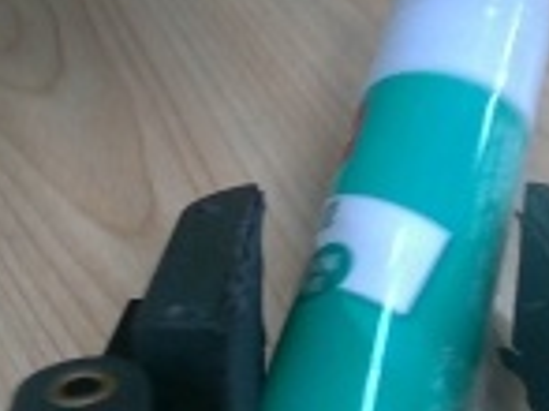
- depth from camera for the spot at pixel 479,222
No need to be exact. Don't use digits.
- eight centimetres
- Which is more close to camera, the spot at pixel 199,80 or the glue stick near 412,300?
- the glue stick near 412,300
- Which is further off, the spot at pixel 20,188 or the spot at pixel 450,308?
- the spot at pixel 20,188
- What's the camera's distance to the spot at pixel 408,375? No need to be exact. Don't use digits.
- nine centimetres
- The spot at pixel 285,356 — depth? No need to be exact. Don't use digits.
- eight centimetres
